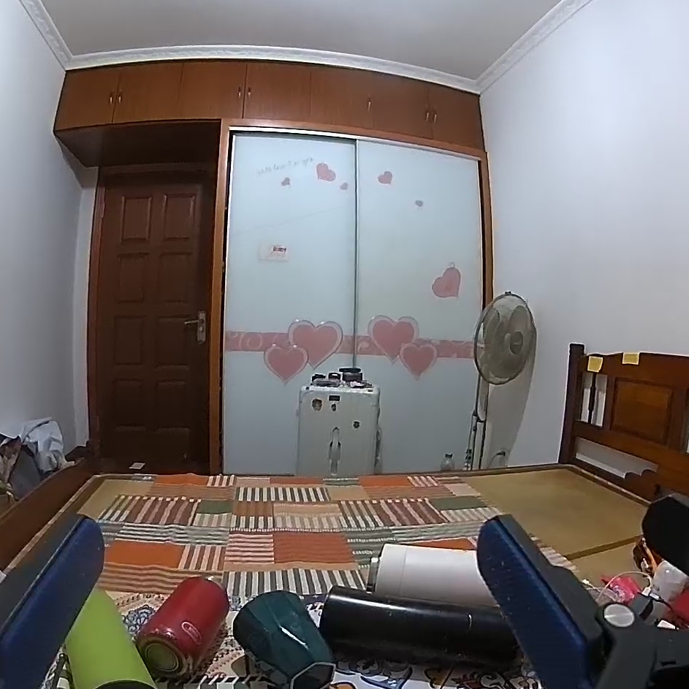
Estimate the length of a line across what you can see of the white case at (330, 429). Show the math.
Actual size ≈ 37.2 cm
Endpoints: (298, 429), (378, 431)
Size in pixels = √((378 − 298)² + (431 − 429)²) = 80 px
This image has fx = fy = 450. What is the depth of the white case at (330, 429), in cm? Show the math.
Depth = focal length × actual size / size in pixels = 450 × 37.2 / 80 = 209.2 cm
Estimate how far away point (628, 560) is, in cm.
82.7
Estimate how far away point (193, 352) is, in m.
2.902
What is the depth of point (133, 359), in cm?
288.0
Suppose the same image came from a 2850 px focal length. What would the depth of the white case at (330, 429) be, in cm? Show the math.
Depth = focal length × actual size / size in pixels = 2850 × 37.2 / 80 = 1325.3 cm
